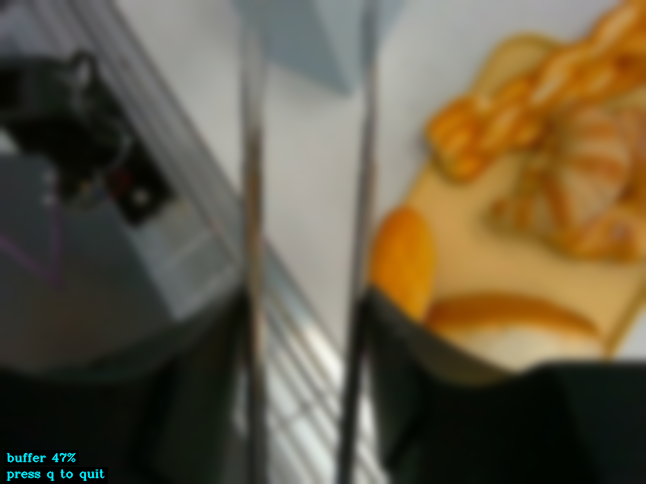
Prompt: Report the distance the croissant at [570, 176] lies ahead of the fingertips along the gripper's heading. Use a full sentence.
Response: The approach depth from the fingertips to the croissant at [570, 176] is about 5.8 inches.

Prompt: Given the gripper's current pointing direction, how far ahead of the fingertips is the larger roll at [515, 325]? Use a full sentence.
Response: Projected onto the approach axis, the distance from the fingertips to the larger roll at [515, 325] comes to 2.5 inches.

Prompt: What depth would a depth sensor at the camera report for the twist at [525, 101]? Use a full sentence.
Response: The scene depth at the twist at [525, 101] is 13.7 inches.

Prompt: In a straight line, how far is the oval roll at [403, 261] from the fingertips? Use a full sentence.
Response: Right now, the oval roll at [403, 261] is 8.0 inches from the gripper tips.

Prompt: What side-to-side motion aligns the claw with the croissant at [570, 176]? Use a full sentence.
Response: For the fingers to line up with the croissant at [570, 176], the hand should shift 7.5 inches right.

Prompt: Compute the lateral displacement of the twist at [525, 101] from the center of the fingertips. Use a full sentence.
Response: Taken left-right from the claw, the twist at [525, 101] is located 7.2 inches right.

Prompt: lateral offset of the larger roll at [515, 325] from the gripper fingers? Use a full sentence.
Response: The left-right offset of the larger roll at [515, 325] with respect to the end effector is 6.0 inches right.

